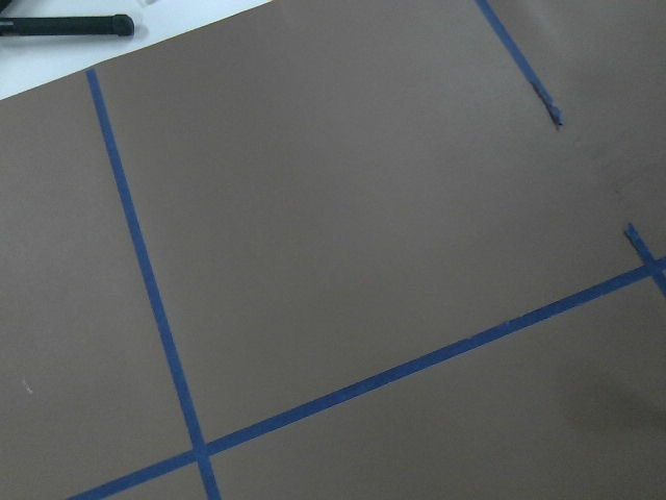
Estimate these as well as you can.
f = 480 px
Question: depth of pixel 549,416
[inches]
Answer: approximately 14.8 in

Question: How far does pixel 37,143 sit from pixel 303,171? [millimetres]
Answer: approximately 267 mm

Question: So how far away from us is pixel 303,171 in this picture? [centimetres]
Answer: approximately 45.0 cm

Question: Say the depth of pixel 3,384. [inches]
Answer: approximately 16.2 in

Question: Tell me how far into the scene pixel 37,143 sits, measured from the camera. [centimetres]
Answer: approximately 47.6 cm

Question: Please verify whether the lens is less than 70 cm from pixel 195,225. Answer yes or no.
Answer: yes

